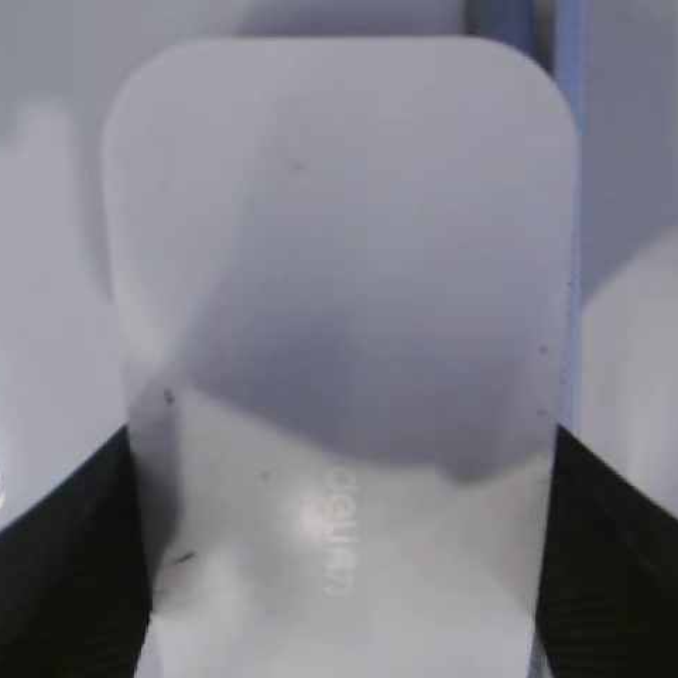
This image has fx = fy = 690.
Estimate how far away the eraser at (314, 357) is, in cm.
9.7
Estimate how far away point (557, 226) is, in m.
0.09
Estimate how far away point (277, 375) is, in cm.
9.8
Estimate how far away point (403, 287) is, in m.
0.10
